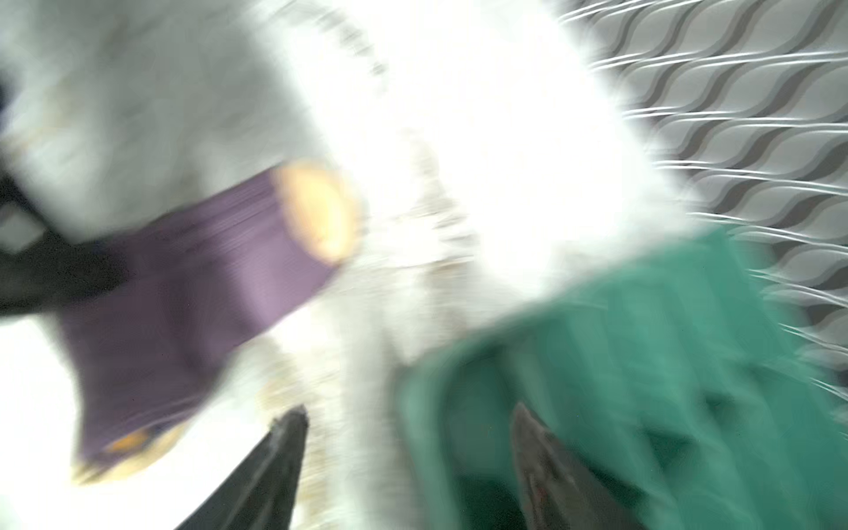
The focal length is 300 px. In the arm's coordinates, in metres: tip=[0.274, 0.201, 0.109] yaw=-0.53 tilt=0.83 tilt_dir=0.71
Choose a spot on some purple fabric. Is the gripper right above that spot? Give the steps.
Purple fabric: pixel (222, 273)
Spot straight below the gripper: (351, 393)
Offset right in the image ≈ -0.082 m
Offset up in the image ≈ 0.068 m
Image right, in the arm's axes = (cos(yaw), sin(yaw)) = (cos(-0.53), sin(-0.53)) = (0.863, -0.506)
Image up, in the arm's axes = (-sin(yaw), cos(yaw)) = (0.506, 0.863)
Move = offset right · image right + offset up · image up = -0.082 · (0.863, -0.506) + 0.068 · (0.506, 0.863) = (-0.036, 0.100) m
Target = tip + move = (0.274, 0.201) + (-0.036, 0.100) = (0.238, 0.301) m
Length of the move = √((-0.036)² + 0.100²) = 0.106 m
Lined up (within 0.02 m)? 0.106 ≥ 0.02, so no
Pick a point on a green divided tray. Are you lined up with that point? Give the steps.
Green divided tray: pixel (655, 367)
Spot straight below the gripper: (351, 393)
Offset right in the image ≈ 0.191 m
Offset up in the image ≈ 0.012 m
Image right, in the arm's axes = (cos(yaw), sin(yaw)) = (cos(-0.53), sin(-0.53)) = (0.863, -0.506)
Image up, in the arm's axes = (-sin(yaw), cos(yaw)) = (0.506, 0.863)
Move = offset right · image right + offset up · image up = 0.191 · (0.863, -0.506) + 0.012 · (0.506, 0.863) = (0.171, -0.086) m
Target = tip + move = (0.274, 0.201) + (0.171, -0.086) = (0.445, 0.115) m
Length of the move = √(0.171² + (-0.086)²) = 0.191 m
Lined up (within 0.02 m)? 0.191 ≥ 0.02, so no
